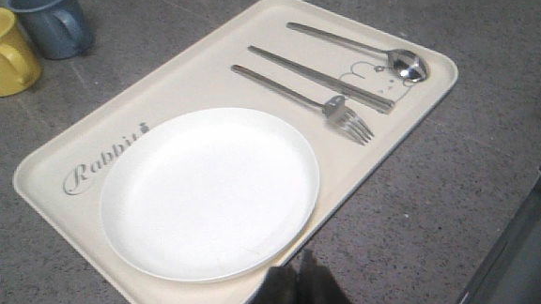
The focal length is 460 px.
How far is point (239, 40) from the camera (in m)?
0.548
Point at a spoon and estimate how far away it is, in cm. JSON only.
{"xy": [405, 62], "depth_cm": 48.3}
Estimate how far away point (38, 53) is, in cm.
55.9
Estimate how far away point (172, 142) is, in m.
0.436
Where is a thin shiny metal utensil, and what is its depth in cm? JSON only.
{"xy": [340, 115], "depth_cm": 45.1}
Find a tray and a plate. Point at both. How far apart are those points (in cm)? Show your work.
Tray: at (58, 179), depth: about 42.9 cm
Plate: at (212, 191), depth: about 40.3 cm
Gap in the image plane: about 14.7 cm
Depth gap = 42.9 - 40.3 = 2.6 cm
Total distance = sqrt(gap in the image plane^2 + depth gap^2) = sqrt(14.7^2 + 2.6^2) = 14.9 cm
